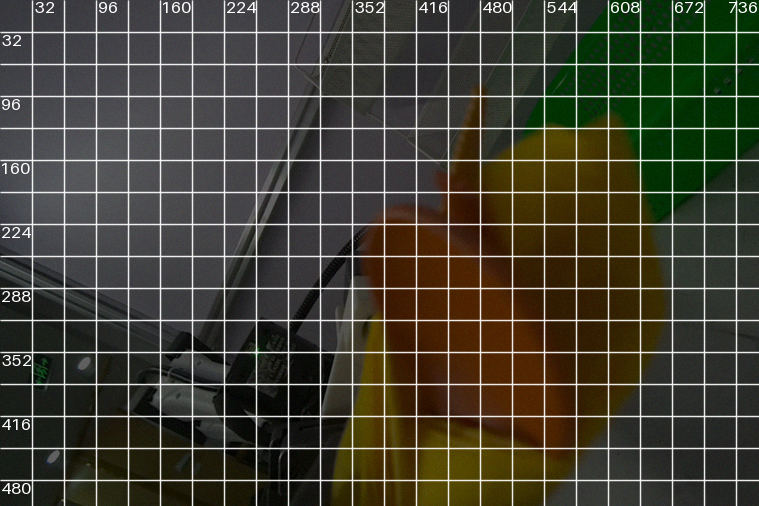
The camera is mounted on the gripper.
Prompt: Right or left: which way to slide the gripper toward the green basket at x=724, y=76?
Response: right

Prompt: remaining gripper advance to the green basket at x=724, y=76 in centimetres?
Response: about 19.7 centimetres

